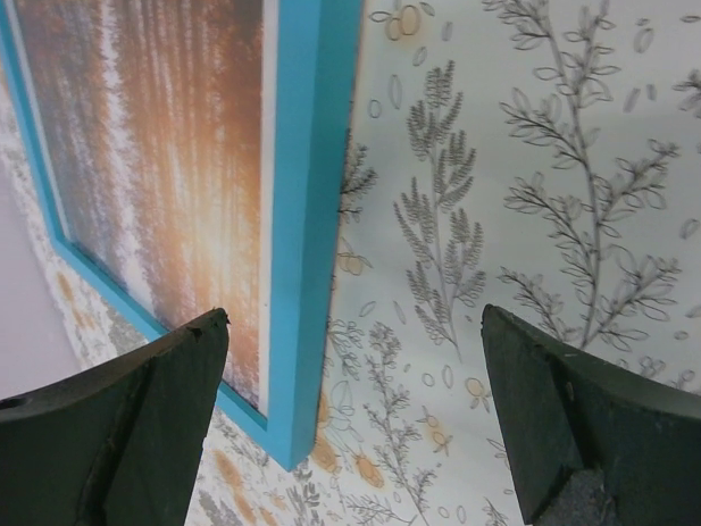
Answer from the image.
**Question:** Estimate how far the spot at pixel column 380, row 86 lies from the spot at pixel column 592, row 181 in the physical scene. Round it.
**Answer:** Straight line: 8 centimetres.

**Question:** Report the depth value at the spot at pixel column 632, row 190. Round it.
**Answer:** It's about 12 centimetres away.

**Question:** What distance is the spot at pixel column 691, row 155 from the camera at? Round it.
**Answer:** It's 11 centimetres away.

